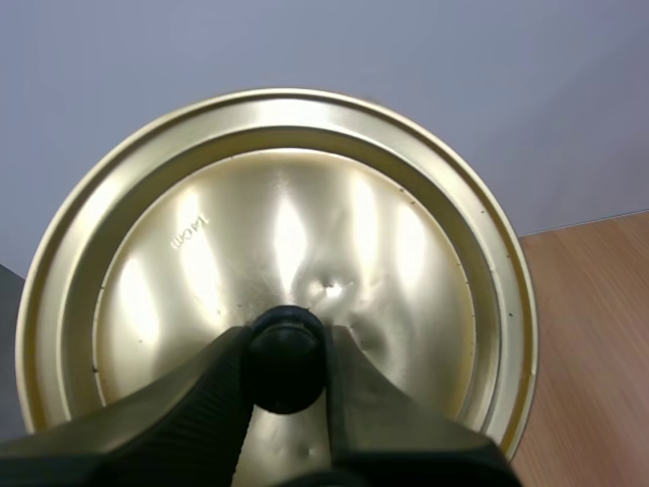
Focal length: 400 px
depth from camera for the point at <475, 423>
13.4 cm

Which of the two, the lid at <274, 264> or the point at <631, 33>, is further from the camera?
The point at <631, 33>

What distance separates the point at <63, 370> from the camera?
12.6 cm

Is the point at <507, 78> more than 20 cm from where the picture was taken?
Yes

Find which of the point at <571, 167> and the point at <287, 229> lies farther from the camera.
The point at <571, 167>

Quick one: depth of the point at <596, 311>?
47.0 cm

